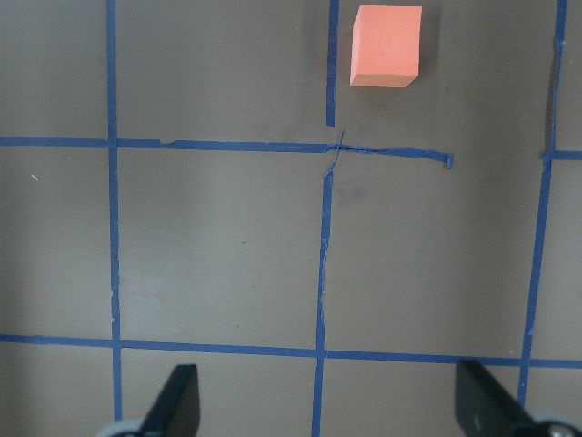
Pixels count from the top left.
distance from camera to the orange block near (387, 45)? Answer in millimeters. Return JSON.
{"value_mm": 395}
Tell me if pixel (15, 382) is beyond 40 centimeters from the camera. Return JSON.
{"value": true}
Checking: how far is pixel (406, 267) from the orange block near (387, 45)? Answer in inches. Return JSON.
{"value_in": 9.4}
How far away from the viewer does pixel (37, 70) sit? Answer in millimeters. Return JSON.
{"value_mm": 472}
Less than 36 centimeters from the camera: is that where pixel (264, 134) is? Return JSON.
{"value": false}
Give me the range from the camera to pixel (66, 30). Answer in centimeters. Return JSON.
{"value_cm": 46.4}
